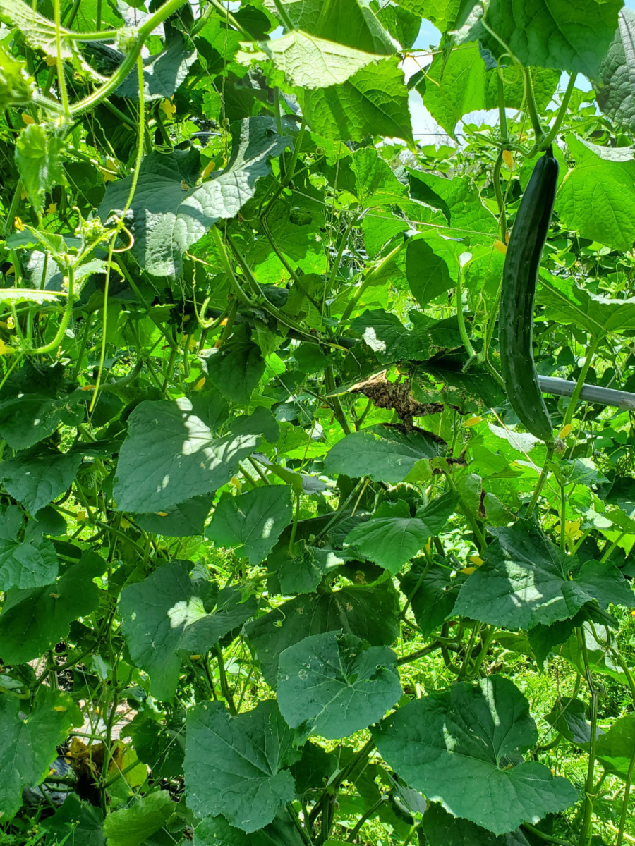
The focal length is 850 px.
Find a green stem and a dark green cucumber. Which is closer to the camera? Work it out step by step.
Green stem: at (581, 380), depth ≈ 91.1 cm
Dark green cucumber: at (524, 297), depth ≈ 77.4 cm
Comparison: 77.4 < 91.1
Answer: dark green cucumber
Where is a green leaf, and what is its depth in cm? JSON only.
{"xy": [474, 756], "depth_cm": 90.0}
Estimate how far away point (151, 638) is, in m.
0.965
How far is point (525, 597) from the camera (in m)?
0.861
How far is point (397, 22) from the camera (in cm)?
88.0
